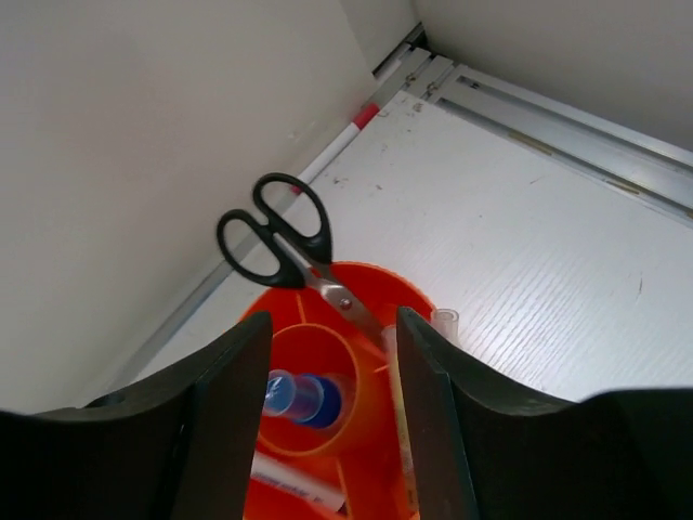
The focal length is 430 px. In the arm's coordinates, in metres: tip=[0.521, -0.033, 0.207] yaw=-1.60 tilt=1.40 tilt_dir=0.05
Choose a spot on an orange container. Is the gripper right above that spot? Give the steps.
Orange container: at (357, 459)
Spot straight below the gripper: (447, 403)
Error right in the picture ≈ -0.034 m
Error up in the picture ≈ -0.038 m
Picture right, in the arm's axes = (cos(yaw), sin(yaw)) = (cos(-1.60), sin(-1.60)) = (-0.029, -1.000)
Picture up, in the arm's axes = (-sin(yaw), cos(yaw)) = (1.000, -0.029)
Move = error right × picture right + error up × picture up = -0.034 × (-0.029, -1.000) + (-0.038) × (1.000, -0.029) = (-0.037, 0.035) m
New position = tip + move = (0.521, -0.033) + (-0.037, 0.035) = (0.484, 0.002) m
Distance to move = √((-0.037)² + 0.035²) = 0.051 m
Lined up (within 0.02 m)? 0.051 ≥ 0.02, so no
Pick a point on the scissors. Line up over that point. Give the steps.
Scissors: at (314, 248)
Spot straight below the gripper: (447, 403)
Error right in the picture ≈ -0.041 m
Error up in the picture ≈ 0.069 m
Picture right, in the arm's axes = (cos(yaw), sin(yaw)) = (cos(-1.60), sin(-1.60)) = (-0.029, -1.000)
Picture up, in the arm's axes = (-sin(yaw), cos(yaw)) = (1.000, -0.029)
Move = error right × picture right + error up × picture up = -0.041 × (-0.029, -1.000) + 0.069 × (1.000, -0.029) = (0.070, 0.039) m
New position = tip + move = (0.521, -0.033) + (0.070, 0.039) = (0.591, 0.006) m
Distance to move = √(0.070² + 0.039²) = 0.080 m
Lined up before moving (within 0.02 m)? 0.080 ≥ 0.02, so no
